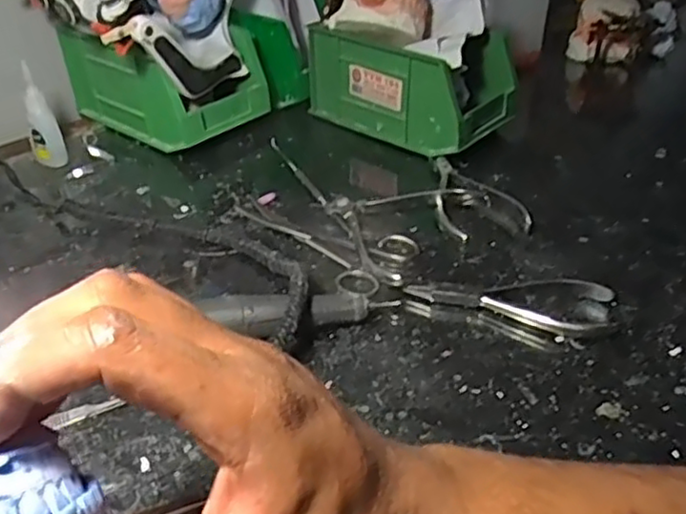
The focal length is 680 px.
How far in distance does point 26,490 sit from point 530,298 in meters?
0.330

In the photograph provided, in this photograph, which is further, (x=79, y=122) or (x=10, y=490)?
(x=79, y=122)

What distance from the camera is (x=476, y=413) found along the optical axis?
35.7cm

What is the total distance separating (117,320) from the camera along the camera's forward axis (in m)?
0.171

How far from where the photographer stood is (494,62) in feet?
1.995

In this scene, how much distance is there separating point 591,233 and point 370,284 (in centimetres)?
17.4

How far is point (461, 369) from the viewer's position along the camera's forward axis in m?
0.382

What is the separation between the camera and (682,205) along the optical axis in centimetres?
52.9

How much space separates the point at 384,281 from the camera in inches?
17.18

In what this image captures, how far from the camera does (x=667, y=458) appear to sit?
0.333m

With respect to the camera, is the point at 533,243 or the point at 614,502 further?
the point at 533,243

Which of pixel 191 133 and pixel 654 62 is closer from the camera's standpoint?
pixel 191 133

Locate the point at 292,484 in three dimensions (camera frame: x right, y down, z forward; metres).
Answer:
(-0.014, 0.062, 0.185)

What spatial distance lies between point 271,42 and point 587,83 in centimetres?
38.5

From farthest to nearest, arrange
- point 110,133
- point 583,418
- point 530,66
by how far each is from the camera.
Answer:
point 530,66 > point 110,133 > point 583,418

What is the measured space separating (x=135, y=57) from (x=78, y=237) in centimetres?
17.1

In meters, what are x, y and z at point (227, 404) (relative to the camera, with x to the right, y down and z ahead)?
(-0.030, 0.038, 0.177)

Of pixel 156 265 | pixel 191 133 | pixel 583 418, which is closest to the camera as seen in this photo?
pixel 583 418

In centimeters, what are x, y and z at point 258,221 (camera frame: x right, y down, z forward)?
(-6.2, -2.6, 50.0)

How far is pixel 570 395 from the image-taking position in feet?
1.200

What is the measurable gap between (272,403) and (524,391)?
0.726ft

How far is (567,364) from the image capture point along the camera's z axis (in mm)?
382

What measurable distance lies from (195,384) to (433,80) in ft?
1.424
